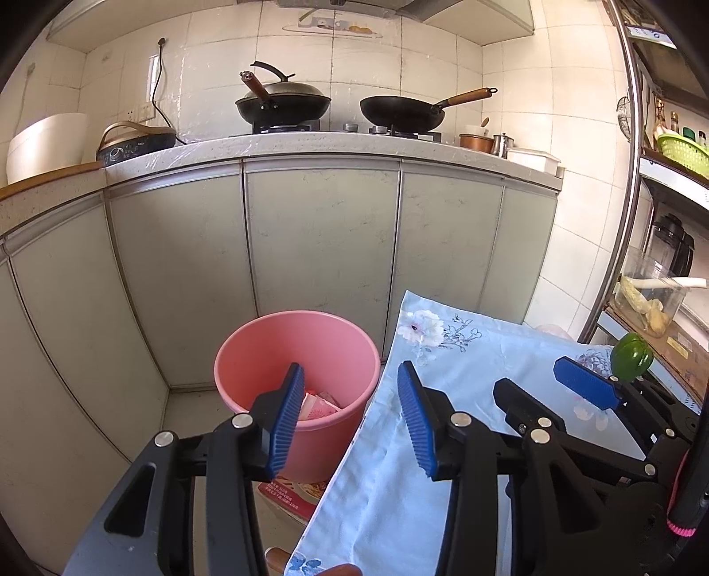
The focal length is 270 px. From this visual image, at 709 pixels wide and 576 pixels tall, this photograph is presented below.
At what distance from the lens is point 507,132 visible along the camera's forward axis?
3.339 feet

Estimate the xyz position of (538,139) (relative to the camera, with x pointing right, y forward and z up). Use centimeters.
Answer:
(83.9, 85.8, 73.1)

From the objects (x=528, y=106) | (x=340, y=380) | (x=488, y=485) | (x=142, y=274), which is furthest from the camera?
(x=528, y=106)

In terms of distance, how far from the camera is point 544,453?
0.064 m

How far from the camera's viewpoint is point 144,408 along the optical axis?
562mm

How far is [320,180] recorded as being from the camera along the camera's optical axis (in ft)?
2.001

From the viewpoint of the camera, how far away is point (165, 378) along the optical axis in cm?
74.1

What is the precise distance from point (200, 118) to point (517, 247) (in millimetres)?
1398

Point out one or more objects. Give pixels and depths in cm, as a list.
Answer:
- floor [191,412]: 74.0 cm

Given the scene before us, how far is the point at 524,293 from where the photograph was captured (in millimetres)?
1074

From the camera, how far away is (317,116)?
2.449 feet

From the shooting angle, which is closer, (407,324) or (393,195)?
(407,324)

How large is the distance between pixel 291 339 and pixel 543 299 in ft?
3.779

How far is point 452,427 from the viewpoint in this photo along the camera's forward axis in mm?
79

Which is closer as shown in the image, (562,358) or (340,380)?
(562,358)

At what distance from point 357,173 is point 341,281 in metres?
0.302

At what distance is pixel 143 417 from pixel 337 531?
0.693 meters

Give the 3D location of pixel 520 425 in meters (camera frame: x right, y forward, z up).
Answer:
(0.081, 0.104, -0.060)
